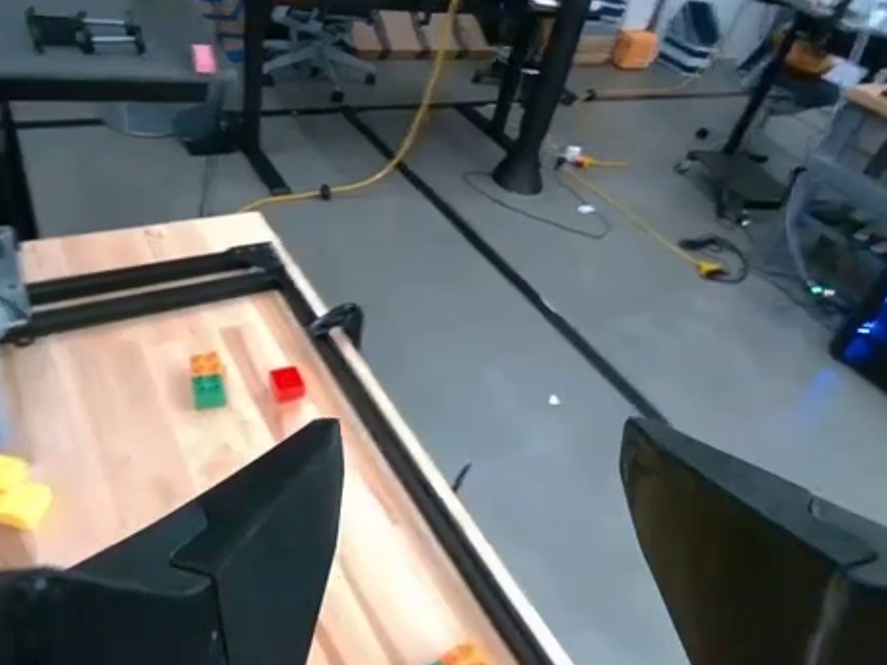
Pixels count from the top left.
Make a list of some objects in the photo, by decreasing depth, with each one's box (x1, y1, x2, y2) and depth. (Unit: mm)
pink sticky note: [191, 45, 216, 74], 978 mm
red toy block: [270, 366, 305, 402], 683 mm
orange toy block: [191, 352, 224, 377], 679 mm
green toy block: [193, 375, 226, 410], 658 mm

